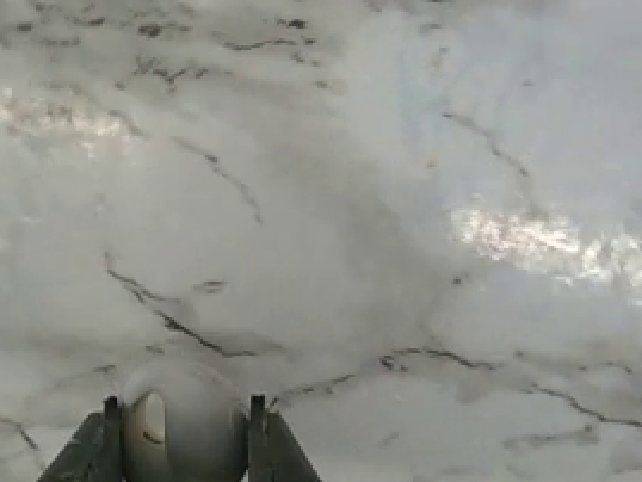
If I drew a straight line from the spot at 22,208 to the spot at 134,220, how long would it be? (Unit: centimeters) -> 1.9 cm
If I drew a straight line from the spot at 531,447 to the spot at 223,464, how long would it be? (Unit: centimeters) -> 5.9 cm
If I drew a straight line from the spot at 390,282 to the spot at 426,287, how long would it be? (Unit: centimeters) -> 0.6 cm
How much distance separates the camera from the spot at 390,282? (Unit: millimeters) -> 156 mm
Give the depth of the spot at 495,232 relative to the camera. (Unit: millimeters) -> 153 mm
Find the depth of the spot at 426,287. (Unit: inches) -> 6.2 in
